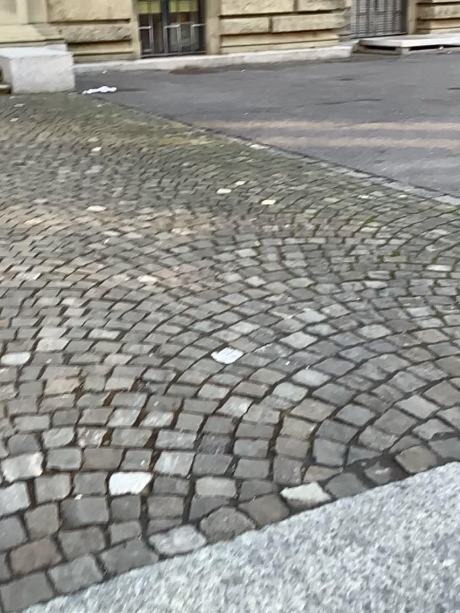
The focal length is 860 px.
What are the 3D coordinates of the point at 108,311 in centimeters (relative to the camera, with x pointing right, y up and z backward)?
(-42, -1, -297)

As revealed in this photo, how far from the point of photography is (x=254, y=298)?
306 centimetres

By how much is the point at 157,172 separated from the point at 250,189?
65 centimetres

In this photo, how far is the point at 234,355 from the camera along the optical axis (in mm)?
2622

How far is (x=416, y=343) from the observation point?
268 cm

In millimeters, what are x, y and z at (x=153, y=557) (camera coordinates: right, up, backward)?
(-153, -498, -1741)

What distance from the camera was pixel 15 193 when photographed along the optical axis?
452cm

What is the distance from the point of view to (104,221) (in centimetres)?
401

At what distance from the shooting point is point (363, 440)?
2157 mm

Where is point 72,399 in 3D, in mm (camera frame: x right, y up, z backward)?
(-432, -255, -2369)

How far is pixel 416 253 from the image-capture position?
11.4ft

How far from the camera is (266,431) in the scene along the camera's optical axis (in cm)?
220

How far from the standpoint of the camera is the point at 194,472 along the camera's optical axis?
2.03 metres

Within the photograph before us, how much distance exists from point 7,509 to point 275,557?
1.98 feet
